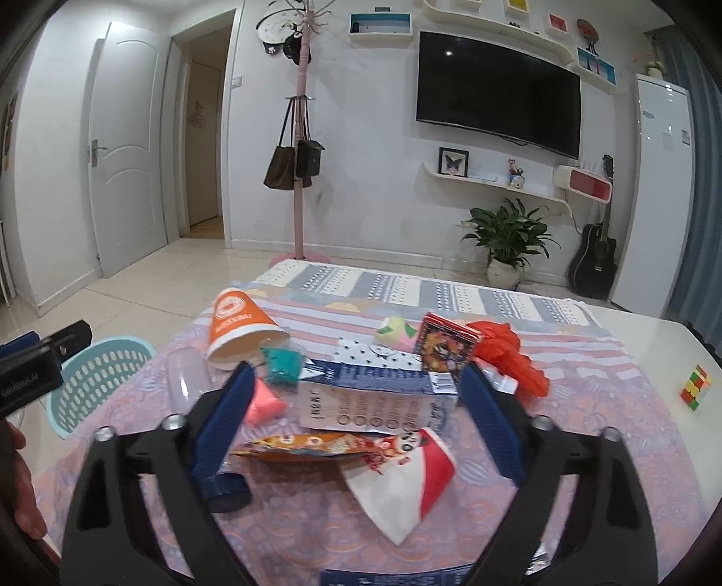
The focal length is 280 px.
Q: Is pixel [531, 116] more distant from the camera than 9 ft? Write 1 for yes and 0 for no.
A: 0
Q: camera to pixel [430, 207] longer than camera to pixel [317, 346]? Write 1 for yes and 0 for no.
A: 1
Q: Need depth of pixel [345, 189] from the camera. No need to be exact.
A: Approx. 5 ft
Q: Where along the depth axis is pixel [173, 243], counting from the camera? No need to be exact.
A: Approx. 7 ft
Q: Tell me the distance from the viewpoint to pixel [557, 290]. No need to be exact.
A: Approx. 5 ft
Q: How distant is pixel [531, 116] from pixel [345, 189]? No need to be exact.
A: Approx. 4 ft
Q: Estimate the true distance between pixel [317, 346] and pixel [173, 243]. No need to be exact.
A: Approx. 8 ft
